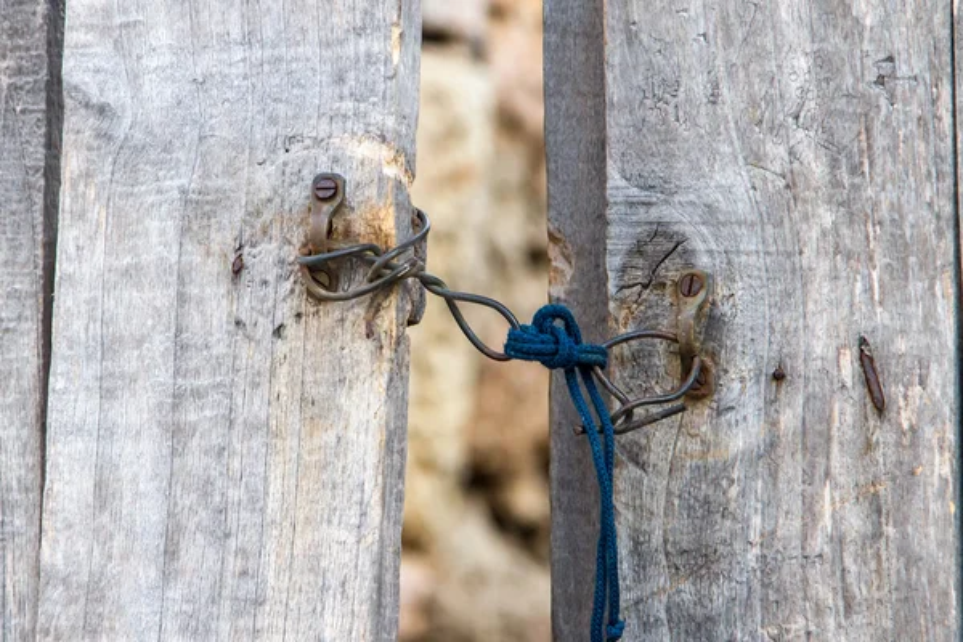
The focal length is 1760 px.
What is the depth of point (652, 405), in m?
0.694
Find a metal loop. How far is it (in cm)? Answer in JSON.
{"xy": [416, 270], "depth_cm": 65.9}
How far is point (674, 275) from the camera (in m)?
0.702
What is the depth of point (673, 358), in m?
0.696
